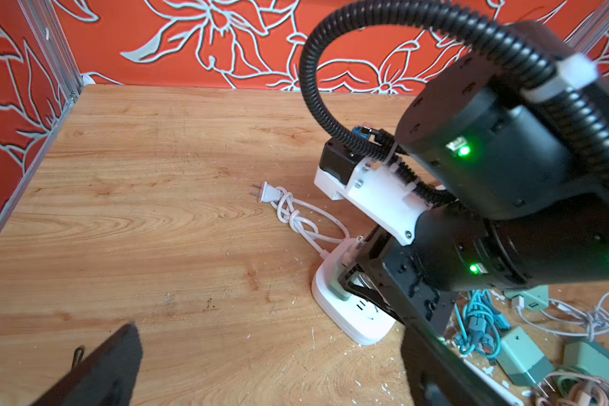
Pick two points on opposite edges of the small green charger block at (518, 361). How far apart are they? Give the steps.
True size: about 4.5 cm
Edge pixels: (505, 372), (537, 346)
Size in pixels = sqrt((537 - 505)^2 + (372 - 346)^2) = 41 px
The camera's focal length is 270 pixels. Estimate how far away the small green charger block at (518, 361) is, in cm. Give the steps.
Depth = focal length * true size / size in pixels = 270 * 4.5 / 41 = 29.6 cm
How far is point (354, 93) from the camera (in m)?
0.711
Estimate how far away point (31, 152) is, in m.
0.487
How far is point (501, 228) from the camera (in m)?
0.150
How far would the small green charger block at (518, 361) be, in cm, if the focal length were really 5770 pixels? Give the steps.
Depth = focal length * true size / size in pixels = 5770 * 4.5 / 41 = 633.3 cm
